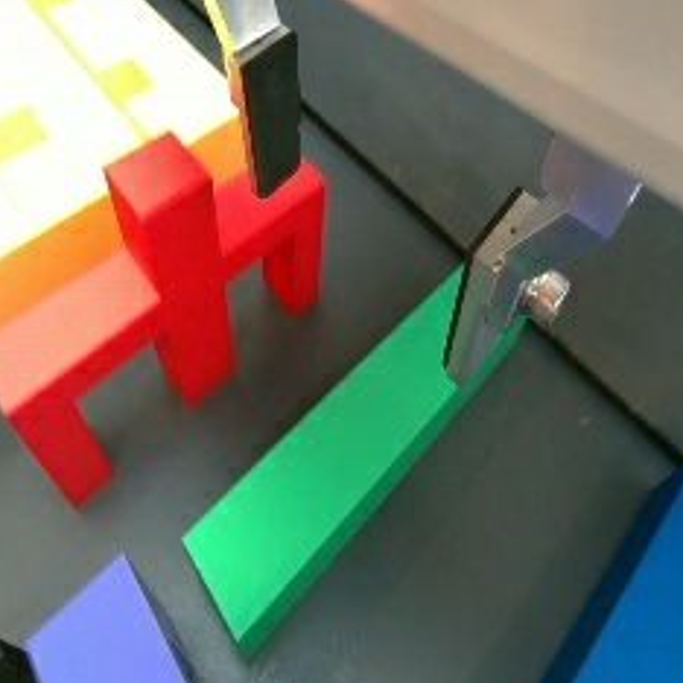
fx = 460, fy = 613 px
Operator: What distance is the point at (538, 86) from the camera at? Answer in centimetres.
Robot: Relative to the camera, the point at (538, 86) sits at a depth of 7.0 cm.
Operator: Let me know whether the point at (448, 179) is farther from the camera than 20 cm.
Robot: Yes
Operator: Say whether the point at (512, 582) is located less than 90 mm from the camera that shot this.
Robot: No
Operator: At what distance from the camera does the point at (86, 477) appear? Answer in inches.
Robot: Seen from the camera, the point at (86, 477) lies at a depth of 8.0 in.
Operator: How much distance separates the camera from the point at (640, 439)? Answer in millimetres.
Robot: Measured from the camera, the point at (640, 439) is 258 mm away.
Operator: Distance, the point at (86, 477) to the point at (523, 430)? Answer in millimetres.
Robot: From the point at (86, 477) to the point at (523, 430) it is 223 mm.
